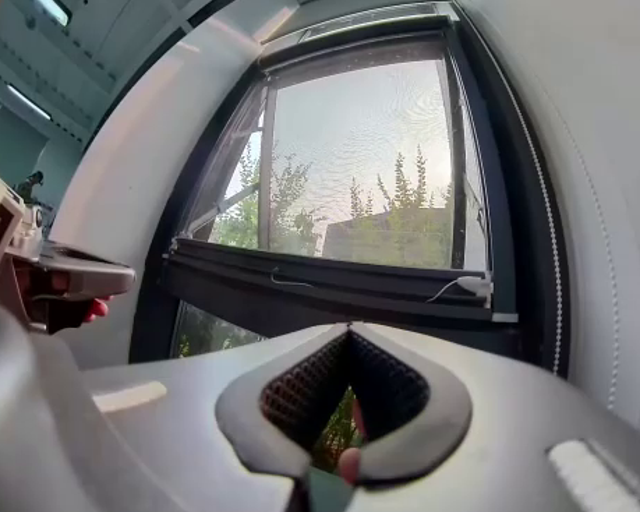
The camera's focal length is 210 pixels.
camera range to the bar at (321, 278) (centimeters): 30.7
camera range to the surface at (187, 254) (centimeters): 46.0
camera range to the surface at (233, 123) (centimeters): 58.1
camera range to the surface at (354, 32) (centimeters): 44.6
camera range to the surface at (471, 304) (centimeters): 22.1
